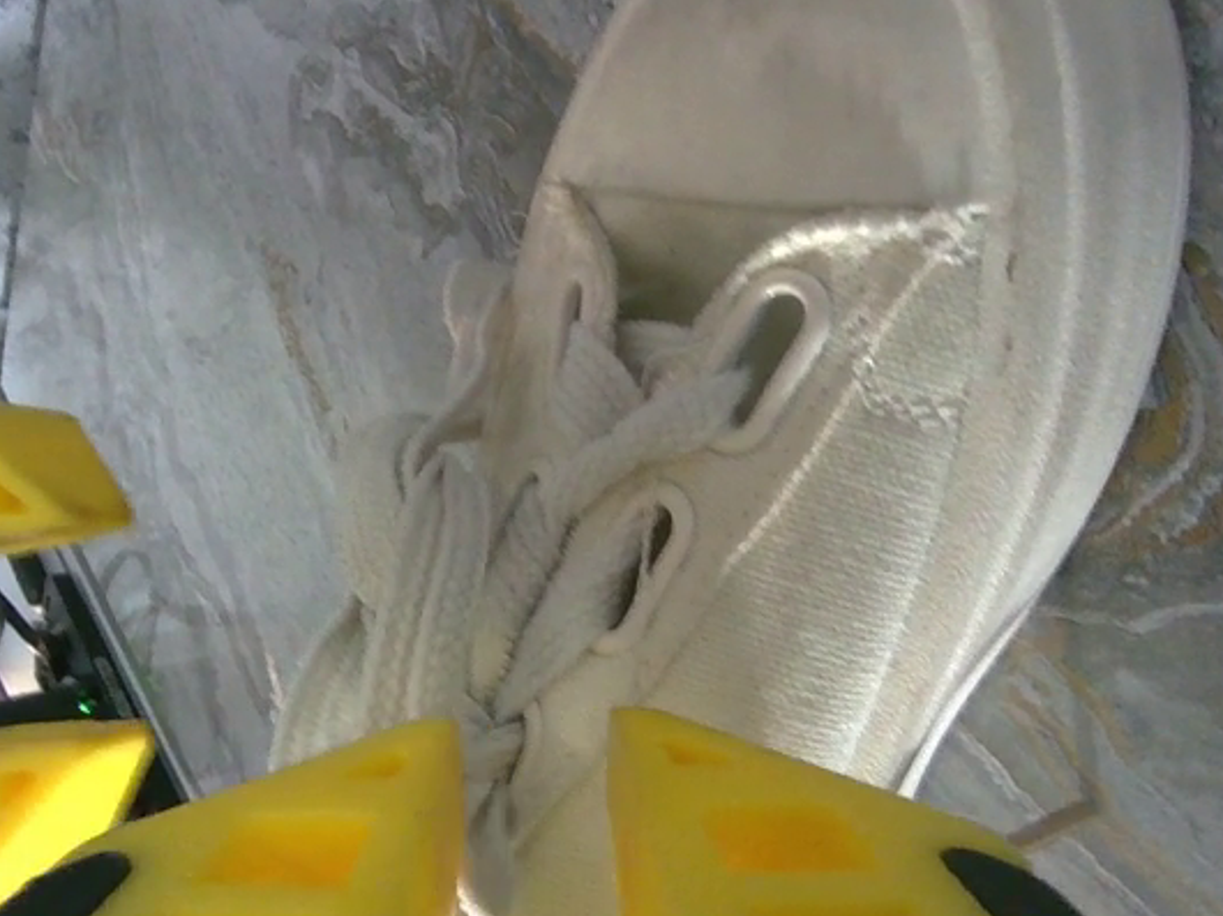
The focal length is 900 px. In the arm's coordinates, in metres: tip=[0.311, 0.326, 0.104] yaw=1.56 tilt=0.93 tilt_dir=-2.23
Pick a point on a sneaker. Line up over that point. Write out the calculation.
Sneaker: pixel (871, 321)
Where the gripper would land: (707, 703)
Offset right in the picture: about 0.022 m
Offset up in the picture: about 0.046 m
Picture right, in the arm's axes = (cos(yaw), sin(yaw)) = (cos(1.56), sin(1.56)) = (0.011, 1.000)
Picture up, in the arm's axes = (-sin(yaw), cos(yaw)) = (-1.000, 0.011)
Move = offset right * picture right + offset up * picture up = 0.022 * (0.011, 1.000) + 0.046 * (-1.000, 0.011) = (-0.046, 0.023) m
Target = tip + move = (0.311, 0.326) + (-0.046, 0.023) = (0.265, 0.349) m
Length of the move = sqrt((-0.046)^2 + 0.023^2) = 0.051 m
Lined up to begin with (within 0.02 m)? 0.051 >= 0.02, so no
